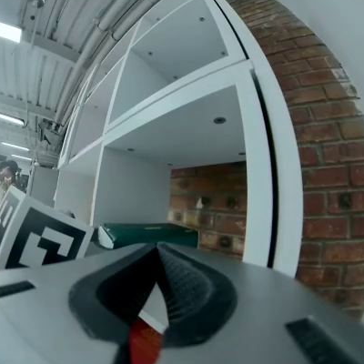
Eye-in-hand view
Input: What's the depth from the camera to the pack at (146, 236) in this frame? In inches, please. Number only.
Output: 7.7
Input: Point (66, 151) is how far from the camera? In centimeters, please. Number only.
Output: 48.6
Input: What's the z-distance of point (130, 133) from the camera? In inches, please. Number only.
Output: 7.9
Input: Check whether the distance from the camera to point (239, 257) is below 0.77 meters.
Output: yep
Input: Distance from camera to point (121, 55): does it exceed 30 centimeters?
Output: yep
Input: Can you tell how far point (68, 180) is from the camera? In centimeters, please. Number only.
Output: 68.7
